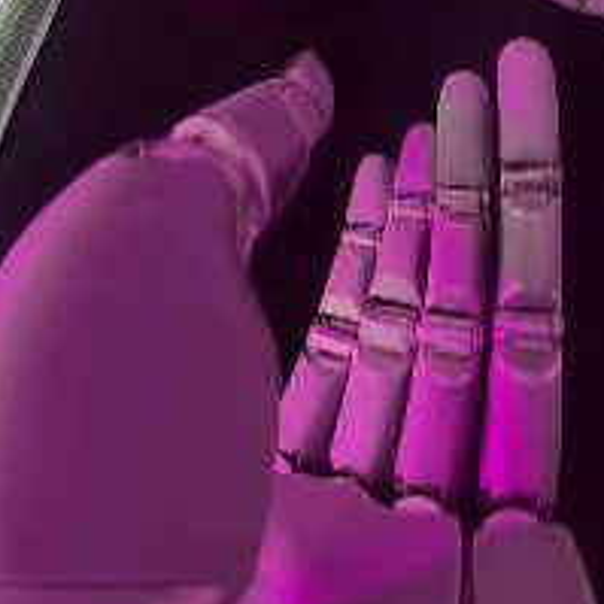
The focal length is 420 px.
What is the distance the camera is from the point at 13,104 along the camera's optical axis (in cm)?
107.6

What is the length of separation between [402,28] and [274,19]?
28.8 cm

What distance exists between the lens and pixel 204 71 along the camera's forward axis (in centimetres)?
84.9

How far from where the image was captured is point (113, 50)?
0.97 meters

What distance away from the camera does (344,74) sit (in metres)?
0.74

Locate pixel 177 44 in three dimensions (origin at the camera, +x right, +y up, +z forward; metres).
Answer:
(-0.302, 0.510, 0.897)

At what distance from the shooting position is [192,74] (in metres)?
0.86

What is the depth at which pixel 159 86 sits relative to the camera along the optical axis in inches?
34.78

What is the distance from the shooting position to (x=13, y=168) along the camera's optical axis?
1.00m

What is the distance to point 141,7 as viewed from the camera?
38.47 inches

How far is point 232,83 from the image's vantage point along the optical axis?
81.5cm

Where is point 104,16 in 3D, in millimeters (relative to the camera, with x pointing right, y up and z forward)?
(-596, 694, 1028)

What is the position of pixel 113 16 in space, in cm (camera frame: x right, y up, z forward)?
(-55.4, 67.7, 101.1)
